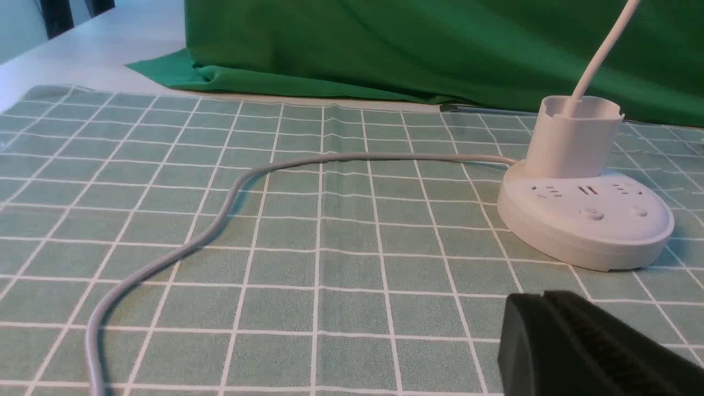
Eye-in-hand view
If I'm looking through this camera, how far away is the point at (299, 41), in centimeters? 60.5
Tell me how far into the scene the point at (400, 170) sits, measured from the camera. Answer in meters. 0.498
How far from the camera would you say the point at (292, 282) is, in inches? 14.0
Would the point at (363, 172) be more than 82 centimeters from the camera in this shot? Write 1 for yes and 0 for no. 0
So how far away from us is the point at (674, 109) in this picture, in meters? 0.592
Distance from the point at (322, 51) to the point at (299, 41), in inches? 1.2
